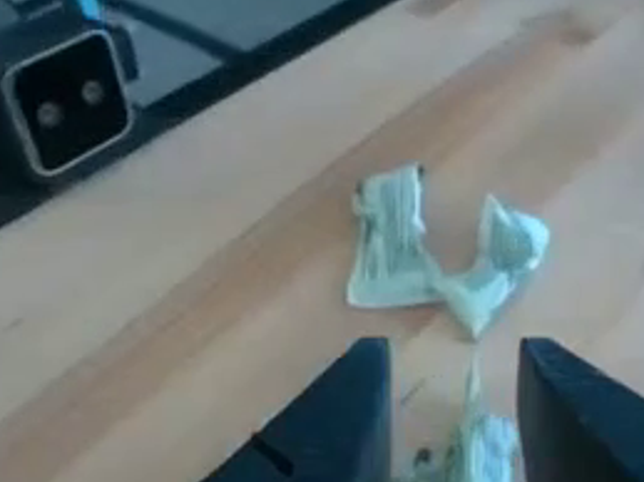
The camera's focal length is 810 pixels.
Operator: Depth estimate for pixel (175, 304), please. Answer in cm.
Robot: 26.1 centimetres
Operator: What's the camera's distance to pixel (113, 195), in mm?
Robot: 302 millimetres
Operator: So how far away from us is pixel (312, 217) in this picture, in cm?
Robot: 29.1 centimetres
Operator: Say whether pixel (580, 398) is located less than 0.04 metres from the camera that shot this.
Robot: nope
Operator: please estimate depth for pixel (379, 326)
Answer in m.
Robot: 0.251 metres
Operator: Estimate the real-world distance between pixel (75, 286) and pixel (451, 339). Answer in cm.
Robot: 12.1 centimetres
